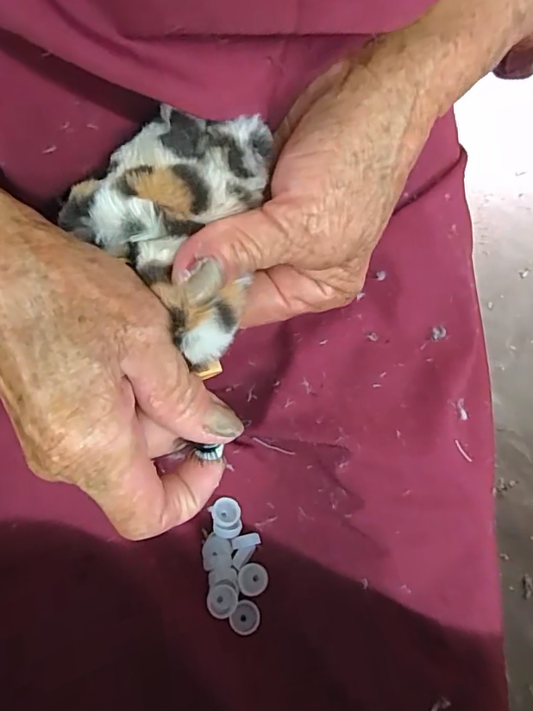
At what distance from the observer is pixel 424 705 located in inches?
9.31

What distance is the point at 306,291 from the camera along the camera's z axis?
193mm

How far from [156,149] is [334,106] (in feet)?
0.204

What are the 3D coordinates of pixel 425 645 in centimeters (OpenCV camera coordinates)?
(7.9, 14.5, 24.3)

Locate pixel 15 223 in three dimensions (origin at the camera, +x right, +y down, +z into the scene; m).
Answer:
(-0.080, -0.042, 0.156)

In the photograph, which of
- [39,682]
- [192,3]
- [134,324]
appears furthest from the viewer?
[39,682]

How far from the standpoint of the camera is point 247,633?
0.269 m

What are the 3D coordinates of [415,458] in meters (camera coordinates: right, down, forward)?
(0.073, 0.051, 0.241)

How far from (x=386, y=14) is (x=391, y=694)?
28.6 centimetres

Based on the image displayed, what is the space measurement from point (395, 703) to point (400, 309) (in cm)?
20.1

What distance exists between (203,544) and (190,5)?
259 millimetres

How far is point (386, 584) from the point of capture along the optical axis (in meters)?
0.246

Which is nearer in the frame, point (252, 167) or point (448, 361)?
point (252, 167)

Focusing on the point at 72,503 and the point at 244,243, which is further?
the point at 72,503

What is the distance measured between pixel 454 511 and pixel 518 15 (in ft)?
0.694

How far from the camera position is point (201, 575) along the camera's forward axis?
276 millimetres

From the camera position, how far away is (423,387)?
0.264 metres

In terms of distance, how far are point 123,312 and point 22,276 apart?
1.24 inches

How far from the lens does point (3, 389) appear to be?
156 mm

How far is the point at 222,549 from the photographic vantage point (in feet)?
0.926

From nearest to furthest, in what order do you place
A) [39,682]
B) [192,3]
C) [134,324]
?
1. [192,3]
2. [134,324]
3. [39,682]

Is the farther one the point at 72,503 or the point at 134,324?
the point at 72,503

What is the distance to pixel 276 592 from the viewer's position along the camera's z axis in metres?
0.276
